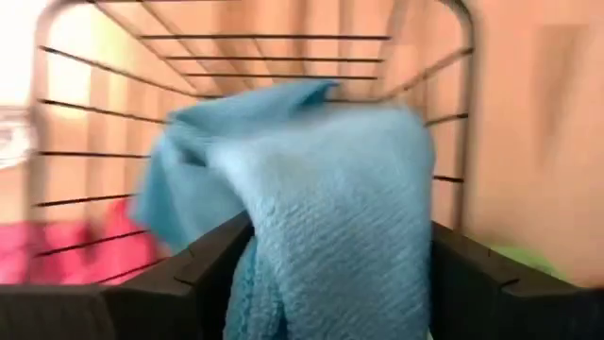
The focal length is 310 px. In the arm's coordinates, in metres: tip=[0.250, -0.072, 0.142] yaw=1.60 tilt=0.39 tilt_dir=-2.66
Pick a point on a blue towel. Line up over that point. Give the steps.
Blue towel: pixel (315, 220)
Where the gripper would land: (332, 226)
Gap right in the image ≈ -0.001 m
Gap up in the image ≈ 0.006 m
Image right, in the arm's axes = (cos(yaw), sin(yaw)) = (cos(1.60), sin(1.60)) = (-0.029, 1.000)
Image up, in the arm's axes = (-sin(yaw), cos(yaw)) = (-1.000, -0.029)
Move = gap right · image right + gap up · image up = -0.001 · (-0.029, 1.000) + 0.006 · (-1.000, -0.029) = (-0.006, -0.001) m
Goal = tip + move = (0.250, -0.072) + (-0.006, -0.001) = (0.244, -0.073) m
Distance to move = √((-0.006)² + (-0.001)²) = 0.006 m
Lined up already (within 0.02 m)? 0.006 < 0.02, so yes
